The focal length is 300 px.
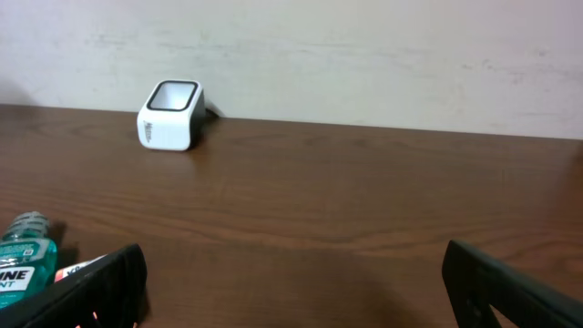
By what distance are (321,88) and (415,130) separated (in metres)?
0.207

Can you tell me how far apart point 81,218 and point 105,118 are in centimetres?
31.1

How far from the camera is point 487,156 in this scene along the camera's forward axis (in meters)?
0.504

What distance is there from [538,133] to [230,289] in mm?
642

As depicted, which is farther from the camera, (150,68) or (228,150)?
(150,68)

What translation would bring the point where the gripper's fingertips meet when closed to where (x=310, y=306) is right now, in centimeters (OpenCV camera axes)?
(1.9, 9.0, 16.2)

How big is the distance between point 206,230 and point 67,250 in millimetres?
138

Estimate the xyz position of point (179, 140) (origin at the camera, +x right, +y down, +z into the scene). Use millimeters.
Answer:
(-173, -35, 468)

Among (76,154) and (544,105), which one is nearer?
(76,154)

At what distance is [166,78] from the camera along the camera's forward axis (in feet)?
1.896

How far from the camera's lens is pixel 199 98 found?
50.0 cm

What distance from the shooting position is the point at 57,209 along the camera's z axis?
35.3 cm

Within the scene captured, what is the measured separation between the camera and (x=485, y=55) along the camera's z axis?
508mm

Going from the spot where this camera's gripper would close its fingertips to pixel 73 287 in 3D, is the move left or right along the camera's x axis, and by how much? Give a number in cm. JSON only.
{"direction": "left", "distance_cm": 4.9}

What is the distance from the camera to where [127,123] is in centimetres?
57.0

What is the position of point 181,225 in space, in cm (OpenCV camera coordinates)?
(-12.2, 7.2, 33.7)

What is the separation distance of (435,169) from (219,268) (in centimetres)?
35.5

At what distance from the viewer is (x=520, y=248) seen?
32.3cm

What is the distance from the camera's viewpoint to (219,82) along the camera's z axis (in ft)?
1.879

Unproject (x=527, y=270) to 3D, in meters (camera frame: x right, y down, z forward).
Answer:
(0.243, 0.109, 0.297)

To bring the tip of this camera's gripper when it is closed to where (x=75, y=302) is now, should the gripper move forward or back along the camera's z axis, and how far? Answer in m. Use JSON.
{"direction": "back", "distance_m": 0.030}

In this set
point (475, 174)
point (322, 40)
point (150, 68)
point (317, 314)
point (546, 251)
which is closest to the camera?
point (317, 314)

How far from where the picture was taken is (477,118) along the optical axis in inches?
22.27

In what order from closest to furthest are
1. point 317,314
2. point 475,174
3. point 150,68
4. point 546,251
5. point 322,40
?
1. point 317,314
2. point 546,251
3. point 475,174
4. point 322,40
5. point 150,68

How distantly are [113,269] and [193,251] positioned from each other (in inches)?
9.48

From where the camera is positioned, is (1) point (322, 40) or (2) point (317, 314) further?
(1) point (322, 40)

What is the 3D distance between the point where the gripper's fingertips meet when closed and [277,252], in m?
0.220
